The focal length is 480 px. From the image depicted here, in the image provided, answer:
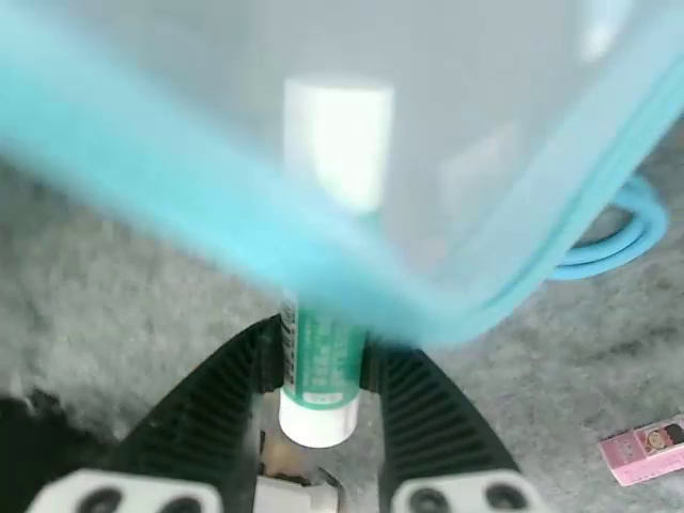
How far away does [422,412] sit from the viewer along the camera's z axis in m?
0.097

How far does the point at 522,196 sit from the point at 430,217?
3.2 centimetres

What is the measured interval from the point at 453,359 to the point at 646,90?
126 millimetres

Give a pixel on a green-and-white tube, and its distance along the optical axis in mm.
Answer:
(322, 390), 118 mm

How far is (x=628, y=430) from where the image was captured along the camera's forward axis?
233 mm

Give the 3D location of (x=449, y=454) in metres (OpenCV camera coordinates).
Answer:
(0.017, 0.035, 0.086)

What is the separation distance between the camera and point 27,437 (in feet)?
0.780

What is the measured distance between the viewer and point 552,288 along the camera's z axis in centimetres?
19.2

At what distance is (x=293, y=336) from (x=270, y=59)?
0.293 ft

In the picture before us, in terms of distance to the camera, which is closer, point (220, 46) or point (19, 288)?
point (220, 46)

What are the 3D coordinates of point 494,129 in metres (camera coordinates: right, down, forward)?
(0.047, -0.042, 0.160)

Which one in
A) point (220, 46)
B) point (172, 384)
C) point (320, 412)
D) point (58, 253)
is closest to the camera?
point (320, 412)

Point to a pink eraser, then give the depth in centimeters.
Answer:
(641, 442), 23.7 centimeters

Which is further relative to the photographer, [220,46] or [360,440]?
[360,440]

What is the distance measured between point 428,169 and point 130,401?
0.603 feet

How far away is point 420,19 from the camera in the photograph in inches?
5.67

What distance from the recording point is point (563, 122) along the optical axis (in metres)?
0.158

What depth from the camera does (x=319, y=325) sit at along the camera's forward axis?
0.371 feet

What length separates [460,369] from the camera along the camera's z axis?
217mm
